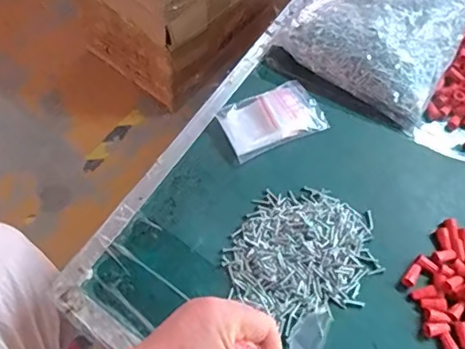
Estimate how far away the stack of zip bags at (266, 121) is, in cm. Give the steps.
Edge pixels: (226, 137), (316, 102)
Actual size ≈ 11.5 cm
Size in the image = √((316 − 226)² + (137 − 102)²) = 97 px
Focal length ≈ 510 px
Distance from the camera = focal length × actual size ÷ size in the image = 510 × 11.5 ÷ 97 = 60.5 cm
